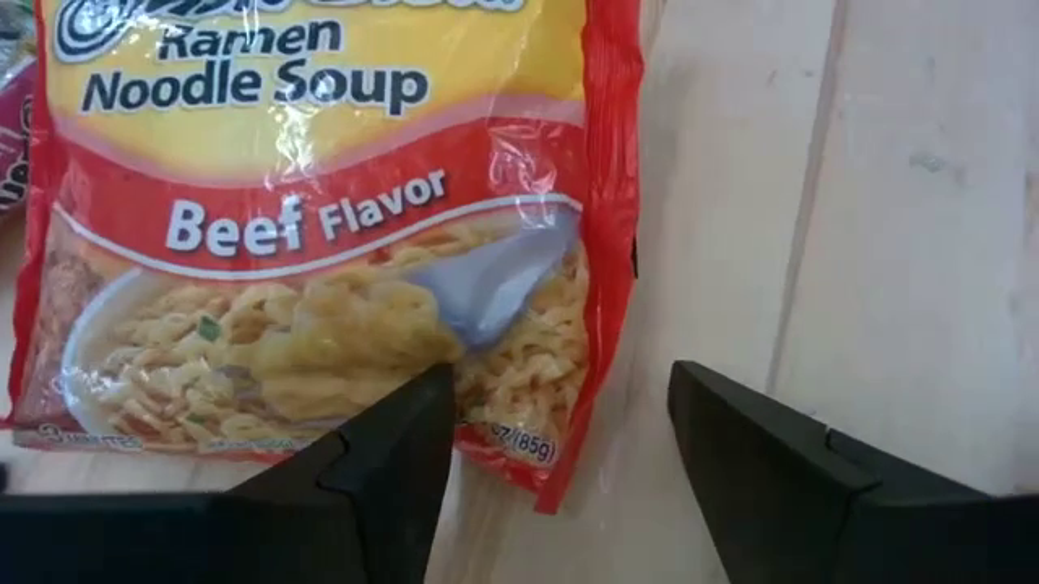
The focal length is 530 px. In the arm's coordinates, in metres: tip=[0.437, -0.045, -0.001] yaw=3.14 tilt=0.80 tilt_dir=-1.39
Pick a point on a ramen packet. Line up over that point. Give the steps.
Ramen packet: at (333, 180)
Where the gripper would land: (571, 388)
Error right in the picture ≈ -0.038 m
Error up in the picture ≈ 0.031 m
Picture right, in the arm's axes = (cos(yaw), sin(yaw)) = (cos(3.14), sin(3.14)) = (-1.000, 0.002)
Picture up, in the arm's axes = (-sin(yaw), cos(yaw)) = (-0.002, -1.000)
Move = error right · picture right + error up · picture up = -0.038 · (-1.000, 0.002) + 0.031 · (-0.002, -1.000) = (0.038, -0.031) m
Goal = tip + move = (0.437, -0.045) + (0.038, -0.031) = (0.475, -0.076) m
Length of the move = √(0.038² + (-0.031)²) = 0.049 m
Already lined up (within 0.02 m)? 0.049 ≥ 0.02, so no
